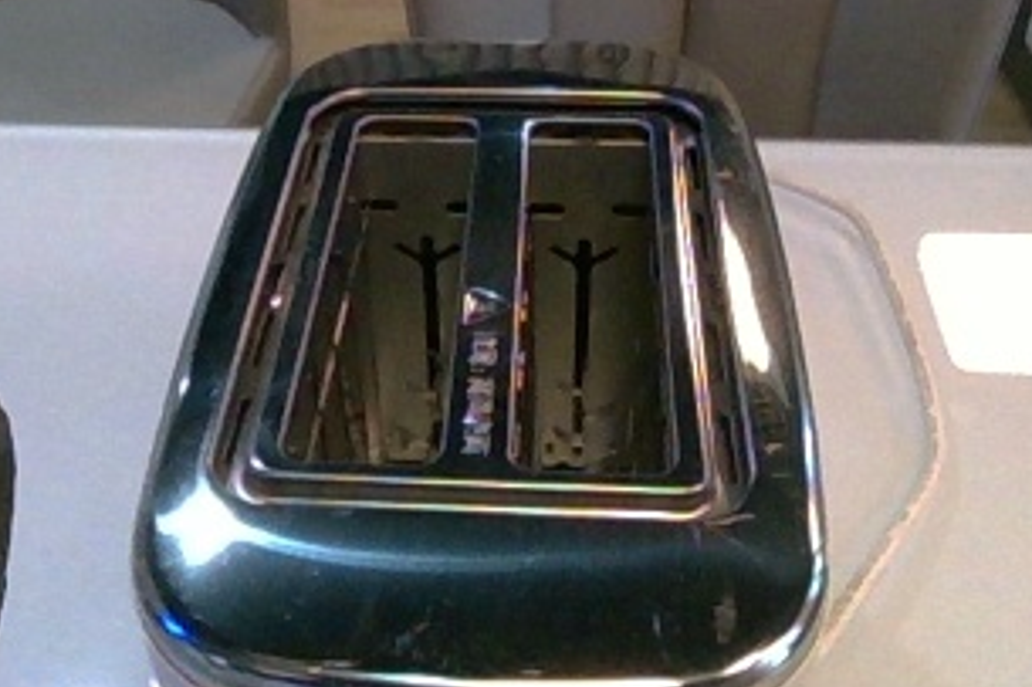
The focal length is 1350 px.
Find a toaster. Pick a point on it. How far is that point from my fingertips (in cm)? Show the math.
Where the fingertips would meet: at (559, 451), depth ≈ 10.0 cm
Toaster: at (478, 556), depth ≈ 27.9 cm
Forward = object depth - fingertip depth = 27.9 - 10.0 = 17.9 cm
Right of the fingertips ≈ -0.3 cm
Down from the fingertips ≈ 6.2 cm
Straight-line distance = sqrt(forward^2 + right^2 + down^2) = sqrt(17.9^2 + (-0.3)^2 + 6.2^2) = 18.9 cm
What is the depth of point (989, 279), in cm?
64.9
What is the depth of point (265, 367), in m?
0.33
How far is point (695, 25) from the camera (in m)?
1.17
